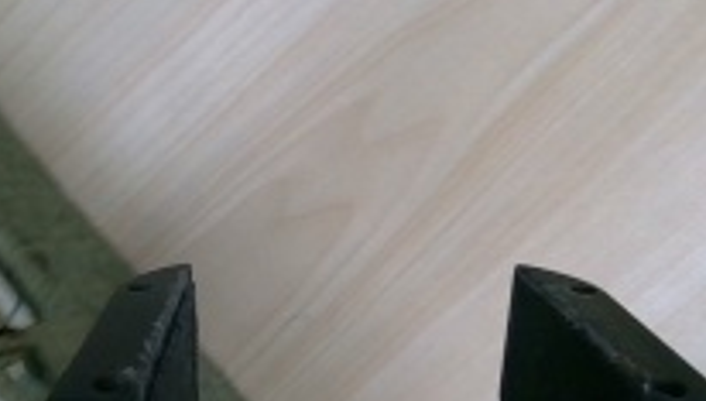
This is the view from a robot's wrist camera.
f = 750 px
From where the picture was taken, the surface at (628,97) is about 258 millimeters away.
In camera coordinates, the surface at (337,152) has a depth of 256 millimeters.
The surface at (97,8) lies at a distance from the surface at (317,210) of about 103 millimeters.
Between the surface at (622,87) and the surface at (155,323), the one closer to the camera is the surface at (155,323).
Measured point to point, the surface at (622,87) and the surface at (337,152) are 96 millimeters apart.
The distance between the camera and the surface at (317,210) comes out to 255 millimeters.
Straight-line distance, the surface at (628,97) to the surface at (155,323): 213 millimeters.
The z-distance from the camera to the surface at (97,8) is 258 millimeters.
